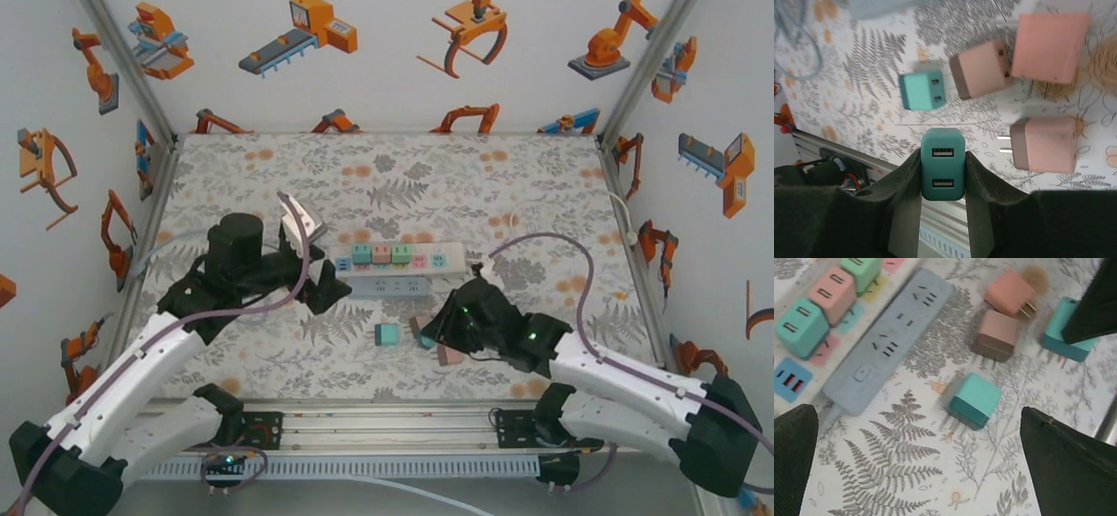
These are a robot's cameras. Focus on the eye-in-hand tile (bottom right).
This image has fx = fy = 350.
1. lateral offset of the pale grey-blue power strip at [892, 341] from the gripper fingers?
left by 2.6 centimeters
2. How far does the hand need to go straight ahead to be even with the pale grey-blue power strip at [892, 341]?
16.7 centimeters
